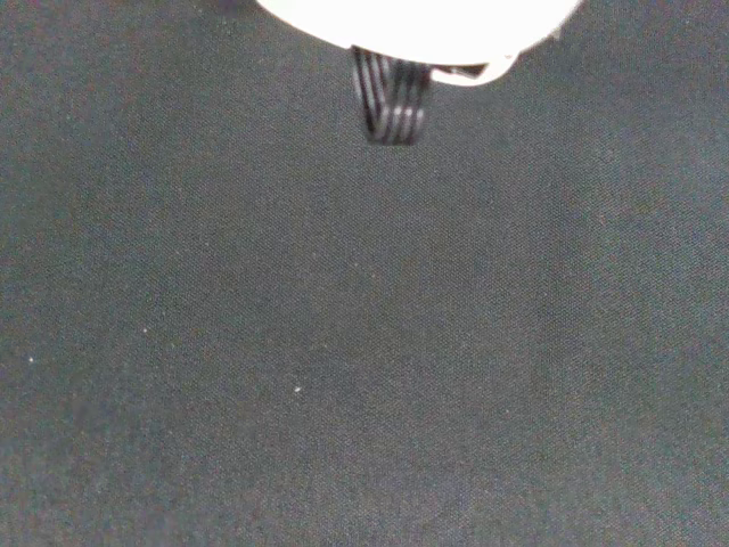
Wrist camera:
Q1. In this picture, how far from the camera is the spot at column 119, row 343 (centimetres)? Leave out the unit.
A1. 19.1

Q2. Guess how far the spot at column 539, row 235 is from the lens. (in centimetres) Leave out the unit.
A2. 20.7

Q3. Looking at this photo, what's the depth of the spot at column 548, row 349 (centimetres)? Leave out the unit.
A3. 20.3

